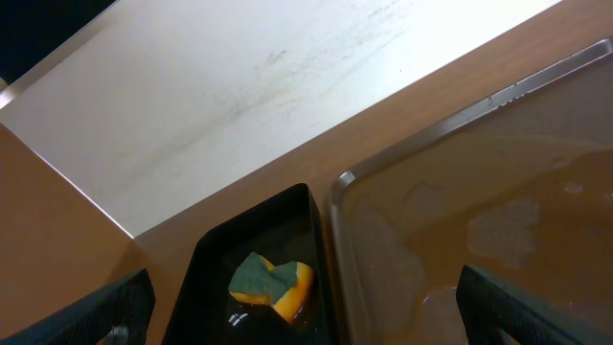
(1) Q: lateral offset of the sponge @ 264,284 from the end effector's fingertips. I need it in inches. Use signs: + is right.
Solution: -1.7
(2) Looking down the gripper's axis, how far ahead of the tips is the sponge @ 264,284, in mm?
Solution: 169
